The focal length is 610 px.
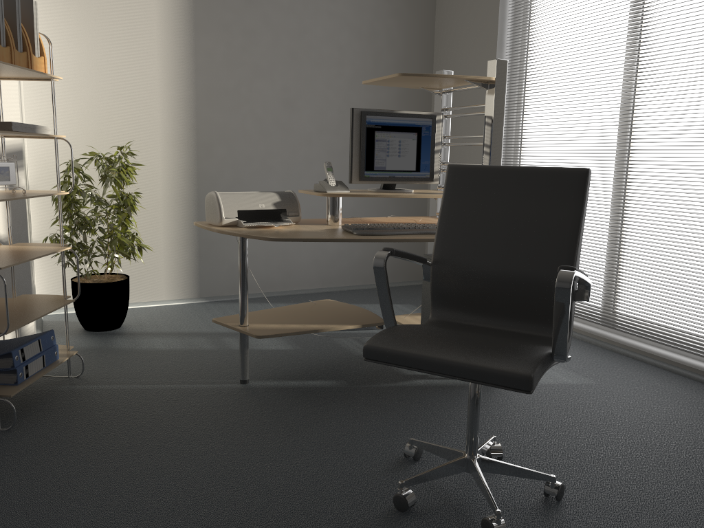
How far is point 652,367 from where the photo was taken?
10.7 feet

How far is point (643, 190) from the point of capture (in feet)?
11.1

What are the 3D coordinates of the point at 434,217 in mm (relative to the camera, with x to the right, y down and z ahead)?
(483, -270, 3553)

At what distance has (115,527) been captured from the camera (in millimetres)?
1747

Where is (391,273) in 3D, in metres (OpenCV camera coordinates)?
(0.33, 0.08, 5.16)

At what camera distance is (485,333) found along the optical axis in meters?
2.02

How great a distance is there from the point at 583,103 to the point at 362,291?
216cm

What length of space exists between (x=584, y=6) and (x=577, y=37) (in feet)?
0.61

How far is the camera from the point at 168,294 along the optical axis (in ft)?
14.3

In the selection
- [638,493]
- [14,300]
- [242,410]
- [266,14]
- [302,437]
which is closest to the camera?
[638,493]

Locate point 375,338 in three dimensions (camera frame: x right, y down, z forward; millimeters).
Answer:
(67, 218, 1781)

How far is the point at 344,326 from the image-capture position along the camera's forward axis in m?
2.87

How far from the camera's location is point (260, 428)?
2406 mm

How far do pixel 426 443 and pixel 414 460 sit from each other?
0.11 m

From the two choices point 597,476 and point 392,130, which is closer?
point 597,476

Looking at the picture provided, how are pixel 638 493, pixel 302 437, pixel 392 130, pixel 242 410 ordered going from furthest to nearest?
pixel 392 130 → pixel 242 410 → pixel 302 437 → pixel 638 493

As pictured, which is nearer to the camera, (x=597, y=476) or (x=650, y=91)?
(x=597, y=476)

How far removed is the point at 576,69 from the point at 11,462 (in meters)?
3.72

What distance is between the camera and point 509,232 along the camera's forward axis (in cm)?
203

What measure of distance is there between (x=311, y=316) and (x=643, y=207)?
6.37 feet

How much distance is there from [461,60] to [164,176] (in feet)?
7.82

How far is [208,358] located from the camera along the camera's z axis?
322 centimetres

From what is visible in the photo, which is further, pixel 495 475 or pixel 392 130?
pixel 392 130
